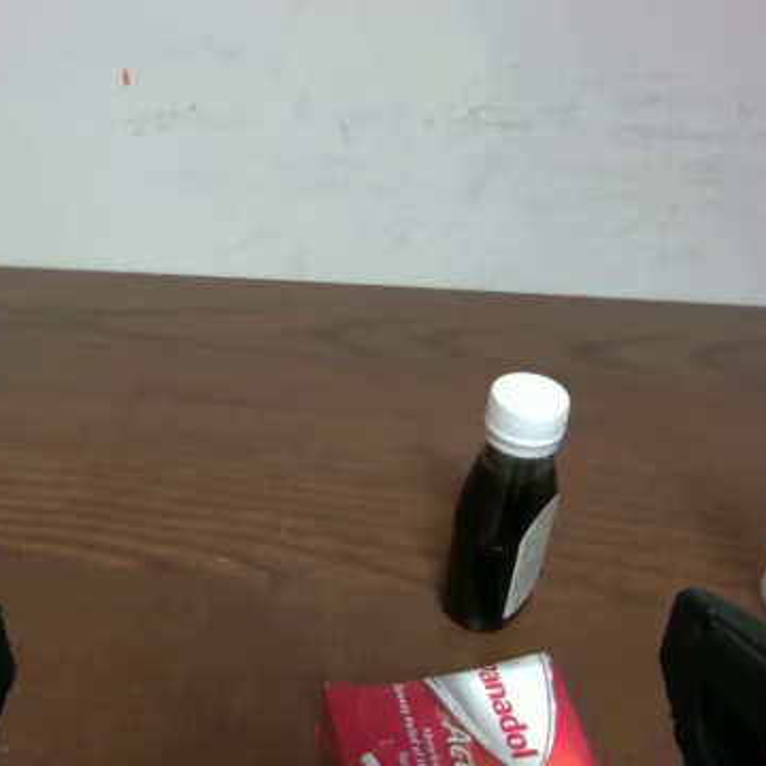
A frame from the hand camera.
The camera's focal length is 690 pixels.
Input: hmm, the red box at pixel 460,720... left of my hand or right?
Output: Right.
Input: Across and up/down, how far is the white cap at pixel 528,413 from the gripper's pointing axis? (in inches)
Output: Right by 3.0 inches, down by 1.9 inches.
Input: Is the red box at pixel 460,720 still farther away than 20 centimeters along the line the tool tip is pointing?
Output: No.
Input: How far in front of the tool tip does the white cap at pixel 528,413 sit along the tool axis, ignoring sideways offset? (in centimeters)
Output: 15.2 centimeters.
